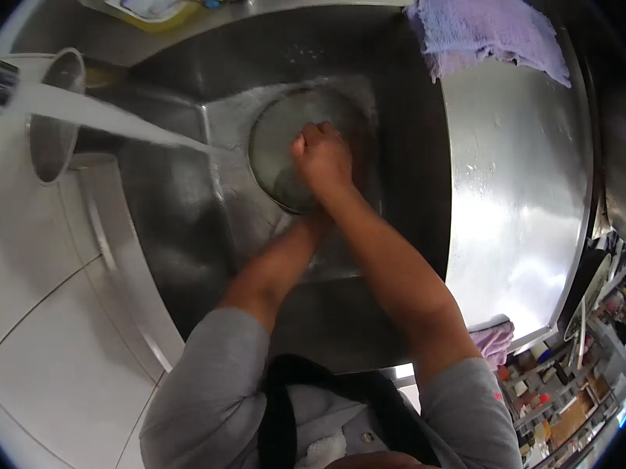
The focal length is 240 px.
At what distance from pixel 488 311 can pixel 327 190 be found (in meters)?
0.334

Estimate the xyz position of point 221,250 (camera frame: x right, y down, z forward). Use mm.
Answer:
(-216, 39, 544)

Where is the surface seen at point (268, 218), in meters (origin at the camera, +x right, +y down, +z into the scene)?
(-0.118, -0.042, 0.631)

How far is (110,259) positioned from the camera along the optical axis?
0.902 feet

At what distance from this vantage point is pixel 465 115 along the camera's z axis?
0.676 ft

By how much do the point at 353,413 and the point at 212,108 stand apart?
612 millimetres

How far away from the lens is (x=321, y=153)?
1.052ft

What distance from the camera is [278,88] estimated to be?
0.459 meters

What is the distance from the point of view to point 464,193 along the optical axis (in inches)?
9.53

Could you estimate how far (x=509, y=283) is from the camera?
0.956ft

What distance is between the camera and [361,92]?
17.90 inches

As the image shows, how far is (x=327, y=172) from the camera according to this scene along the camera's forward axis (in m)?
0.323

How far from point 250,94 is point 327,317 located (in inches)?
23.40

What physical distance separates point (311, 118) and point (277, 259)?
1.052ft

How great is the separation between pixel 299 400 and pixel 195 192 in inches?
17.00

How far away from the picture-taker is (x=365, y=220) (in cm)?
30.1

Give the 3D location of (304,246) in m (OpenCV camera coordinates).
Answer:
(-0.014, 0.019, 0.396)
